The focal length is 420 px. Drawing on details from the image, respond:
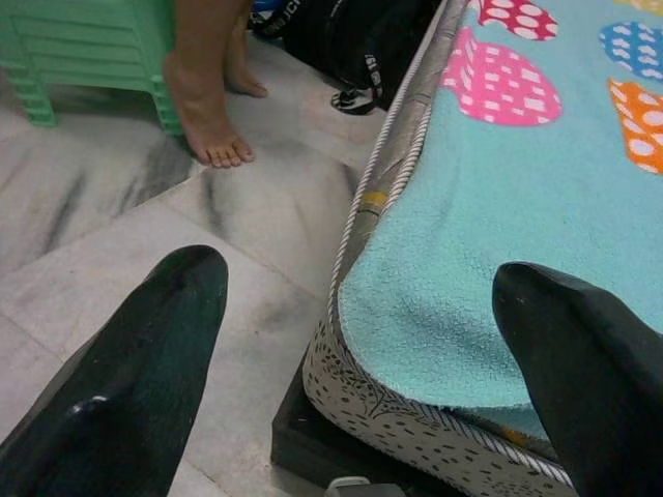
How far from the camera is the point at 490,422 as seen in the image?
241mm

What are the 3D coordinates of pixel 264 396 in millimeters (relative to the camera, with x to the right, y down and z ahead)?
(-104, 216, 615)

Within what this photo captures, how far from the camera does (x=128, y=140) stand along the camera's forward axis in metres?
0.88

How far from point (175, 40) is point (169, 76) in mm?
74

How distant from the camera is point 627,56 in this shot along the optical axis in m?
0.45

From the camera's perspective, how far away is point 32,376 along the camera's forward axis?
601 millimetres

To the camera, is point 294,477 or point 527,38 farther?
point 294,477

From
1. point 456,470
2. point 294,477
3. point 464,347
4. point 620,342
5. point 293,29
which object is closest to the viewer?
point 620,342

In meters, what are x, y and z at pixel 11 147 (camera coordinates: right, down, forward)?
(-0.652, -0.204, 0.844)

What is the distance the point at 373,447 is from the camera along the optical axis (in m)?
0.38

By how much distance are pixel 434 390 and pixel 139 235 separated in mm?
690

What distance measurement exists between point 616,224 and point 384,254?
164 mm

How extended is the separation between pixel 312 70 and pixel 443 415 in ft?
3.36

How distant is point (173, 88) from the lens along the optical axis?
77.5 cm

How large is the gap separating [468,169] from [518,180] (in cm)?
3.5

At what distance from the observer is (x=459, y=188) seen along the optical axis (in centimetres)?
27.2

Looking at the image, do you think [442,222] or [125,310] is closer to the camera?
[125,310]

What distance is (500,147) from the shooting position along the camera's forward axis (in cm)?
30.8

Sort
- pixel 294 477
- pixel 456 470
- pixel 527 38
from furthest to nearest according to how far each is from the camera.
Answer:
pixel 294 477 → pixel 527 38 → pixel 456 470

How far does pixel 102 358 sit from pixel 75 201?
0.86 meters

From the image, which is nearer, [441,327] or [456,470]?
[441,327]

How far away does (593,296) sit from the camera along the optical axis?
75 millimetres

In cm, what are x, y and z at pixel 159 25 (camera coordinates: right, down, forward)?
(-31.3, -39.7, 74.1)
